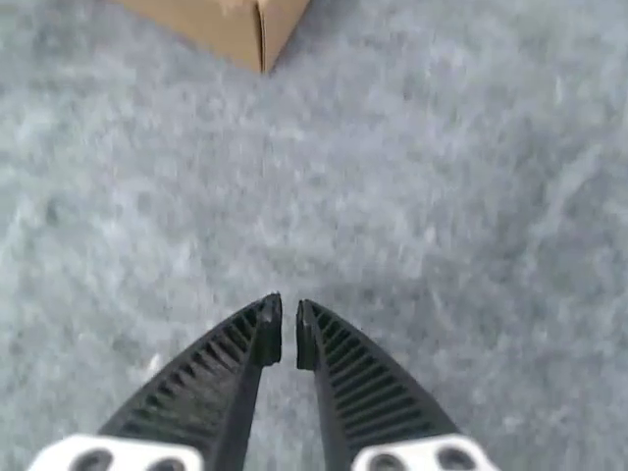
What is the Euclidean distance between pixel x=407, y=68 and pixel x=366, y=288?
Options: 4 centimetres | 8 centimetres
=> 8 centimetres
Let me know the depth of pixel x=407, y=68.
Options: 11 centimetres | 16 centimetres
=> 16 centimetres
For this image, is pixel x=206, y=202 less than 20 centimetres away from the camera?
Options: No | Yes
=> Yes
